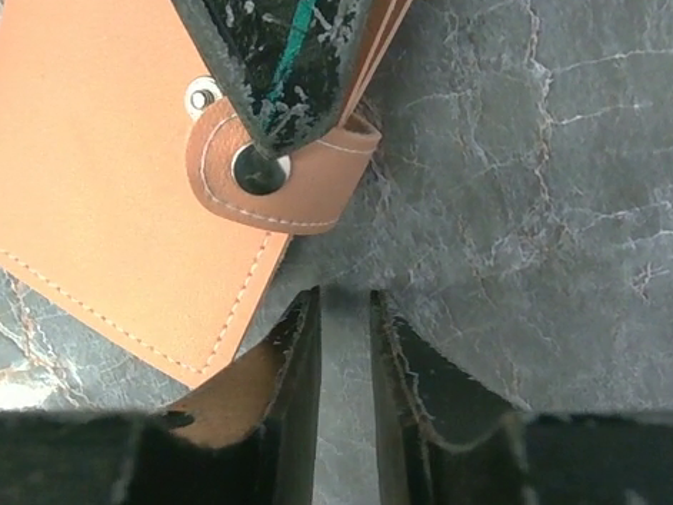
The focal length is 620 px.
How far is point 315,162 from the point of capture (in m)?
0.108

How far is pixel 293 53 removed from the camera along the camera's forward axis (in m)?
0.087

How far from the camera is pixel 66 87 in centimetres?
12.3

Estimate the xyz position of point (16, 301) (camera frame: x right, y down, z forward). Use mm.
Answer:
(-86, 13, 168)

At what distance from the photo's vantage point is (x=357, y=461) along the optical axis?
0.174 m

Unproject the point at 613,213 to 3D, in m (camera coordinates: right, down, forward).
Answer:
(0.065, -0.009, 0.143)

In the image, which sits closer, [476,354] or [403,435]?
[403,435]

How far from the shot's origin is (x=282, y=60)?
8.7cm

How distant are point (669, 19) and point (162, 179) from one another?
0.111m

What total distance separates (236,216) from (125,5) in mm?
45

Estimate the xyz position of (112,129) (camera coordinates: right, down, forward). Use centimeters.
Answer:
(-4.5, -2.5, 12.3)

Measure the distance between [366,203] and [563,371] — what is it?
0.067 metres

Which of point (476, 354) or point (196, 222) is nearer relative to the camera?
point (196, 222)

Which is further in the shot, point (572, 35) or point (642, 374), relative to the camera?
point (642, 374)

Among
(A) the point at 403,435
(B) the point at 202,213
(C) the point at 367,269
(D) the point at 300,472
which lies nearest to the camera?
(A) the point at 403,435

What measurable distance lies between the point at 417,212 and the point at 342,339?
0.039 metres

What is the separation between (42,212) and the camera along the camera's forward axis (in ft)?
0.438

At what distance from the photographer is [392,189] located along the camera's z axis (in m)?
0.146

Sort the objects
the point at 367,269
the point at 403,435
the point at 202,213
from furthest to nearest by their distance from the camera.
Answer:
the point at 367,269, the point at 202,213, the point at 403,435

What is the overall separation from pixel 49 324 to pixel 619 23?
0.159m

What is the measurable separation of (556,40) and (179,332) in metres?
0.104

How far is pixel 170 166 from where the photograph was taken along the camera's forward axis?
0.402ft

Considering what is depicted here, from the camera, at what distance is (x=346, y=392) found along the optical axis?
0.548ft
